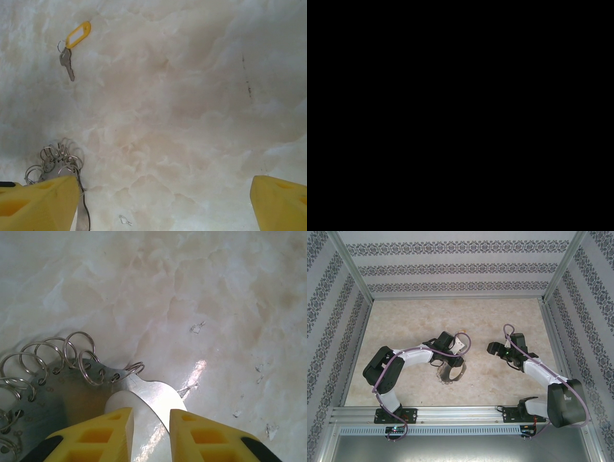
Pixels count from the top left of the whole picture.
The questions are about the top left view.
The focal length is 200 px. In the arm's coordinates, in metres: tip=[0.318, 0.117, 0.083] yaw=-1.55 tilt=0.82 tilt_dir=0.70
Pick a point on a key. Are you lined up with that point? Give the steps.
Key: at (67, 65)
Spot straight below the gripper: (218, 168)
Gap right in the picture ≈ -0.201 m
Gap up in the picture ≈ 0.122 m
Picture right, in the arm's axes = (cos(yaw), sin(yaw)) = (cos(-1.55), sin(-1.55)) = (0.021, -1.000)
Picture up, in the arm's axes = (-sin(yaw), cos(yaw)) = (1.000, 0.021)
Move = gap right × picture right + gap up × picture up = -0.201 × (0.021, -1.000) + 0.122 × (1.000, 0.021) = (0.118, 0.204) m
New position = tip + move = (0.318, 0.117) + (0.118, 0.204) = (0.436, 0.321) m
Distance to move = √(0.118² + 0.204²) = 0.236 m
Lined up (within 0.02 m)? 0.236 ≥ 0.02, so no
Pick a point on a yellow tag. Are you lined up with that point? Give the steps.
Yellow tag: at (78, 34)
Spot straight below the gripper: (218, 168)
Gap right in the picture ≈ -0.180 m
Gap up in the picture ≈ 0.160 m
Picture right, in the arm's axes = (cos(yaw), sin(yaw)) = (cos(-1.55), sin(-1.55)) = (0.021, -1.000)
Picture up, in the arm's axes = (-sin(yaw), cos(yaw)) = (1.000, 0.021)
Move = gap right × picture right + gap up × picture up = -0.180 × (0.021, -1.000) + 0.160 × (1.000, 0.021) = (0.156, 0.183) m
New position = tip + move = (0.318, 0.117) + (0.156, 0.183) = (0.474, 0.300) m
Distance to move = √(0.156² + 0.183²) = 0.240 m
Lined up (within 0.02 m)? 0.240 ≥ 0.02, so no
